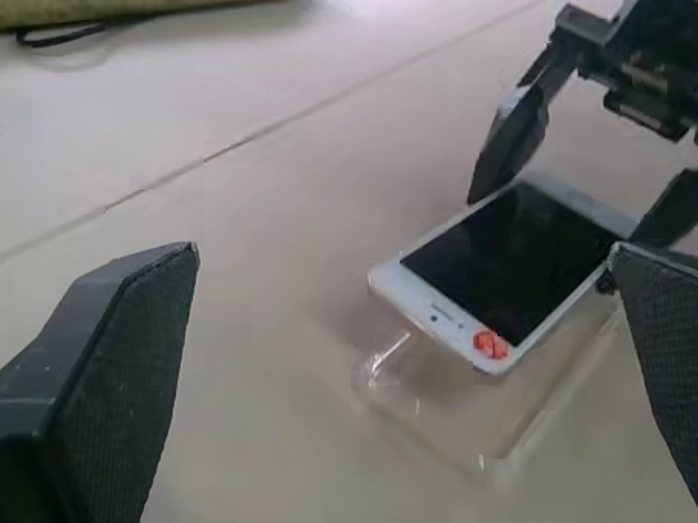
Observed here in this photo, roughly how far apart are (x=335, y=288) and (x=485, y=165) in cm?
8.3

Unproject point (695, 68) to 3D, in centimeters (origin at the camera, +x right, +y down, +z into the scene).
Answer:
(11.6, -6.5, 19.8)

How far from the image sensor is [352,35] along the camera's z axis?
45.9 cm

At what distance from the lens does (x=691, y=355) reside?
3.12 inches

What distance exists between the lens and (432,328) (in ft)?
0.645

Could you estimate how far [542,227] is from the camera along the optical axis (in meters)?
0.242

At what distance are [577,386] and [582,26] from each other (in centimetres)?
13.6

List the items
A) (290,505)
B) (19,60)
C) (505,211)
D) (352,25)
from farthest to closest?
(352,25)
(19,60)
(505,211)
(290,505)

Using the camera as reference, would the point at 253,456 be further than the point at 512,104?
No

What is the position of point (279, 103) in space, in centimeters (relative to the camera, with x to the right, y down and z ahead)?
(-4.2, -9.6, 36.1)

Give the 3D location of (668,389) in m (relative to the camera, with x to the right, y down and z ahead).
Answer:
(0.045, 0.018, 0.085)

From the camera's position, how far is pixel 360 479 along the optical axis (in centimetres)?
18.3

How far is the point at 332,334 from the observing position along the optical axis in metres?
0.226

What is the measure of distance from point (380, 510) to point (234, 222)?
0.143 metres

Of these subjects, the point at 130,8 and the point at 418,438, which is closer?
the point at 418,438

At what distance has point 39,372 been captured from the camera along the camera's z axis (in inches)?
2.45

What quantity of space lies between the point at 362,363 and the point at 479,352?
0.150 feet

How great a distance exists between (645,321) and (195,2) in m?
0.438

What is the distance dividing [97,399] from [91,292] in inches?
0.58

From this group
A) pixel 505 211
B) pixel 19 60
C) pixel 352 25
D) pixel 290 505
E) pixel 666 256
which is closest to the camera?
pixel 666 256

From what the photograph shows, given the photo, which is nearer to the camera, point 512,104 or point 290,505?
point 290,505

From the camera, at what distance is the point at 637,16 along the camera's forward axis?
8.13 inches

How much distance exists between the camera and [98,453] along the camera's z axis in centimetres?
6.5
